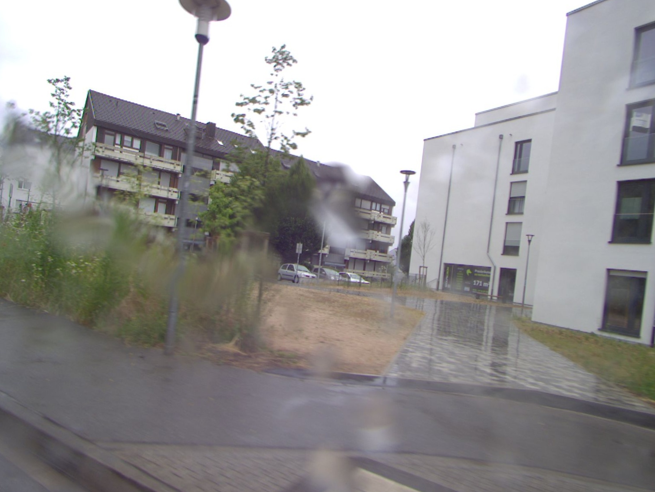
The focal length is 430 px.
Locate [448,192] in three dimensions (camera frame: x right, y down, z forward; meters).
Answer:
(10.43, -4.42, 37.91)

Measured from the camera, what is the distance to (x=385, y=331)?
10659mm

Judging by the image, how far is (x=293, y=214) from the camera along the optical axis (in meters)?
43.9

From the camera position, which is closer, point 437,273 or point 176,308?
point 176,308

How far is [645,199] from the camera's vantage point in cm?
1690

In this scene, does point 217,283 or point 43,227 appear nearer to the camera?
point 217,283

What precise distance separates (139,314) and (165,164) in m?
40.8

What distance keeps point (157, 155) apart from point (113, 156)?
467 centimetres

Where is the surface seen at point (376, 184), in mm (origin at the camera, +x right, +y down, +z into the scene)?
(7637, -9265, 68266)

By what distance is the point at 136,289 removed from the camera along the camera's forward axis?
6.16 metres

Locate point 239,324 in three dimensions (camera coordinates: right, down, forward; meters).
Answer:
(-1.28, 1.09, 6.14)

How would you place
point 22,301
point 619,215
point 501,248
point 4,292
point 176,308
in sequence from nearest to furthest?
point 176,308 → point 22,301 → point 4,292 → point 619,215 → point 501,248

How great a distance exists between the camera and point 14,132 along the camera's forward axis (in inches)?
705

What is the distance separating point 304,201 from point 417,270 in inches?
528

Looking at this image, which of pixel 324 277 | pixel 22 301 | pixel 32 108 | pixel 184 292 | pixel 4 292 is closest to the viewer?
pixel 184 292

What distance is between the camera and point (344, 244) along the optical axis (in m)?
59.3

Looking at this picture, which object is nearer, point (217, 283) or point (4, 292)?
point (217, 283)

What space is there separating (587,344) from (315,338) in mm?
11565

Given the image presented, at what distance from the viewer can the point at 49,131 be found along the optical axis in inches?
463

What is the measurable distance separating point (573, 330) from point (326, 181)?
43.1 meters

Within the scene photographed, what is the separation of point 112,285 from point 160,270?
0.78 meters

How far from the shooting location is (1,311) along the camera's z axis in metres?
6.01

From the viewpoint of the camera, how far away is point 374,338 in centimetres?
931
